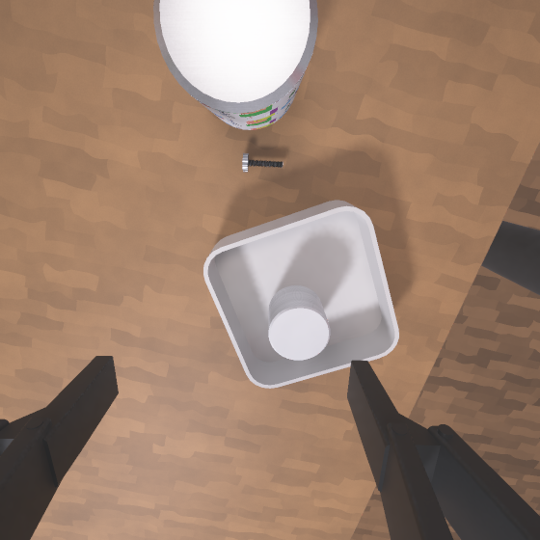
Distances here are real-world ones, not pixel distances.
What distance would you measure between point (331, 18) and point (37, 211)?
0.281 metres

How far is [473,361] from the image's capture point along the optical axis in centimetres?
109.3

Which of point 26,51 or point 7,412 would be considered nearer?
point 26,51

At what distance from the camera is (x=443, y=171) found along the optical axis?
0.269m

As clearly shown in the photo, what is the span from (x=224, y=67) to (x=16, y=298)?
29.3cm

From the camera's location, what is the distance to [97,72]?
24.6 cm

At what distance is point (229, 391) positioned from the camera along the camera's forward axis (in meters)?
0.341

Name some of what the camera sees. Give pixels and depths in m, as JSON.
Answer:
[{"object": "cylinder", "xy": [297, 323], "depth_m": 0.260}, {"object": "bolt", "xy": [258, 163], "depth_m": 0.258}, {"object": "tray", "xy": [316, 265], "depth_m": 0.293}, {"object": "can", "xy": [238, 54], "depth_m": 0.147}]

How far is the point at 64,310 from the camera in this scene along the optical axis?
1.018 ft

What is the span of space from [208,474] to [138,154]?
0.353m

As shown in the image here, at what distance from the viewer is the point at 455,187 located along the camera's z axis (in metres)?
0.274

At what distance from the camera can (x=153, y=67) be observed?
0.803ft

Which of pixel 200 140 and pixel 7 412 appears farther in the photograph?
pixel 7 412

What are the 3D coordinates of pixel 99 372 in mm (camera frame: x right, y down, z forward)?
(-70, 42, 134)

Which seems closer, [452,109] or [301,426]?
[452,109]

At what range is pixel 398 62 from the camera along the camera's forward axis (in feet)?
0.801

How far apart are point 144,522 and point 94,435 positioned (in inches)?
5.63

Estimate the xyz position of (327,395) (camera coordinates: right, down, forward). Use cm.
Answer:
(6.0, 13.2, 34.3)
